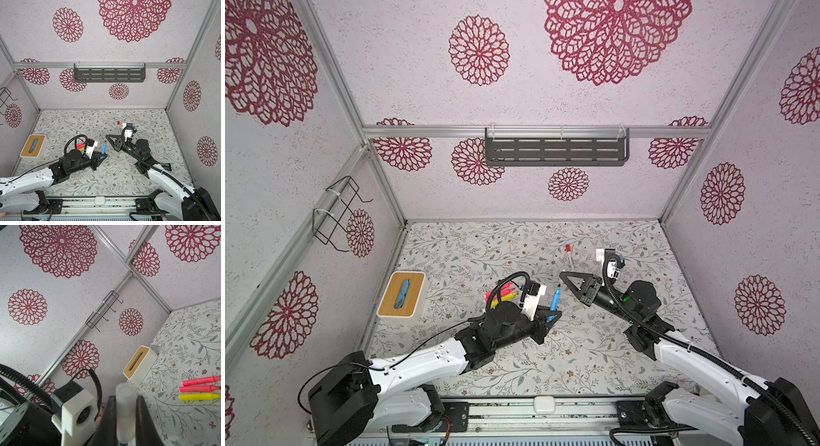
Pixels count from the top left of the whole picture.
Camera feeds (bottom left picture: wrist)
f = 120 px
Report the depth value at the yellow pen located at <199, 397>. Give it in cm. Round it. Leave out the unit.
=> 31
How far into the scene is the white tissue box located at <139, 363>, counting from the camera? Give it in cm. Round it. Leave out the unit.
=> 59
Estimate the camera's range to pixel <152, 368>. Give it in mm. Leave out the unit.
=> 579
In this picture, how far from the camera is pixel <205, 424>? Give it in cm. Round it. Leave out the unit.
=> 27
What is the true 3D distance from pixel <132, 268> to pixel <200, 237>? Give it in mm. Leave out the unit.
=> 415
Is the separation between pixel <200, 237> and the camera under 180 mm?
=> No
